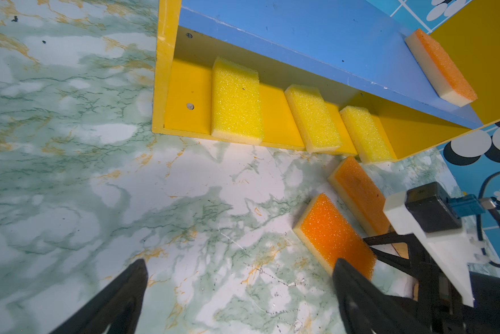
**How far in the gripper's pointing direction does the yellow sponge at (237, 116) lie beyond the fingertips?
[1] 94 millimetres
[2] 66 millimetres
[3] 133 millimetres
[4] 188 millimetres**
4

**After a 120 millimetres push forward along its pointing axis, is the end effector still shy of the orange rectangular foam sponge at (450, 83)?
[1] Yes
[2] No**
1

**the move, not forward, that aims the claw at the yellow sponge at (237, 116)?
[1] right by 2 millimetres; up by 22 millimetres
[2] right by 2 millimetres; down by 22 millimetres**
1

**how far sideways is the orange rectangular foam sponge at (450, 83) from the tool tip
[1] right by 300 millimetres
[2] left by 300 millimetres**
1

